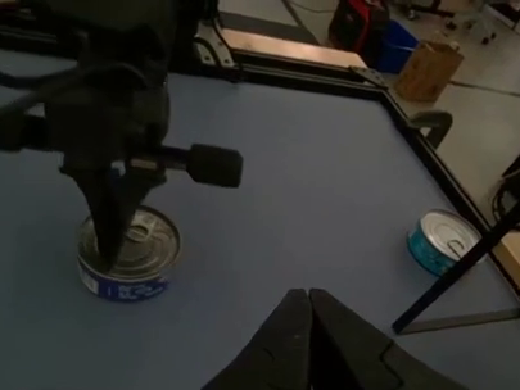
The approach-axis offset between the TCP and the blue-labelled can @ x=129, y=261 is 0.215m.
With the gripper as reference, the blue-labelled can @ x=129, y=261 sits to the left.
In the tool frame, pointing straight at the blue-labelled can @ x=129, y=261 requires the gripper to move down.
